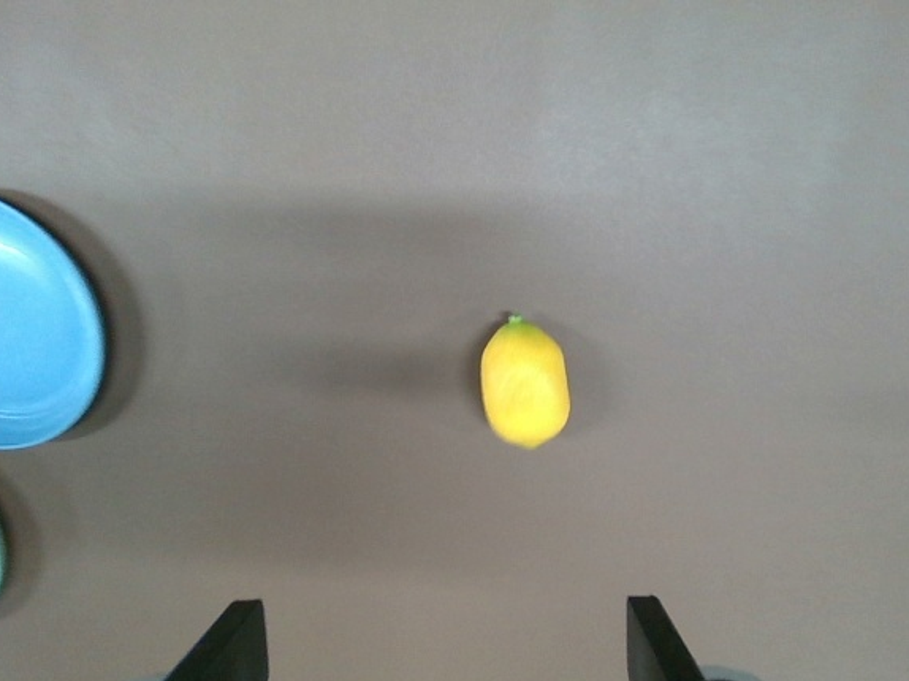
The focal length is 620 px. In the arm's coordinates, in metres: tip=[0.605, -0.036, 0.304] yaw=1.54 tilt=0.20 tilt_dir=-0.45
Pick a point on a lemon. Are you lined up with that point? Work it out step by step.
Lemon: pixel (524, 384)
Going straight down, the gripper lands at: (498, 360)
Offset right in the image ~ 0.018 m
Offset up in the image ~ -0.013 m
Image right, in the arm's axes = (cos(yaw), sin(yaw)) = (cos(1.54), sin(1.54)) = (0.031, 1.000)
Image up, in the arm's axes = (-sin(yaw), cos(yaw)) = (-1.000, 0.031)
Move = offset right * image right + offset up * image up = 0.018 * (0.031, 1.000) + (-0.013) * (-1.000, 0.031) = (0.014, 0.018) m
Goal = tip + move = (0.605, -0.036) + (0.014, 0.018) = (0.619, -0.018) m
Distance to move = sqrt(0.014**2 + 0.018**2) = 0.023 m
Lined up (within 0.02 m)? 0.023 >= 0.02, so no
